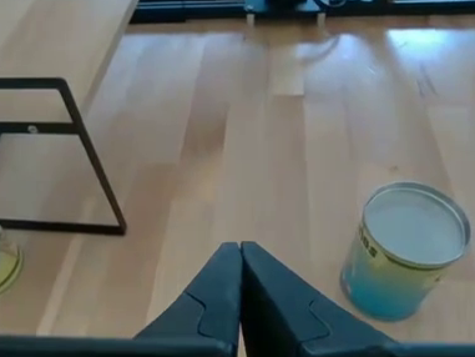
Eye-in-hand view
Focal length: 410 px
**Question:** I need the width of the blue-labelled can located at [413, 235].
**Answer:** 6.3 centimetres

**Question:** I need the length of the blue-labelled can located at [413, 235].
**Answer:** 11.0 centimetres

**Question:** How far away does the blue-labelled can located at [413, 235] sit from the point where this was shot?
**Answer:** 27.0 centimetres

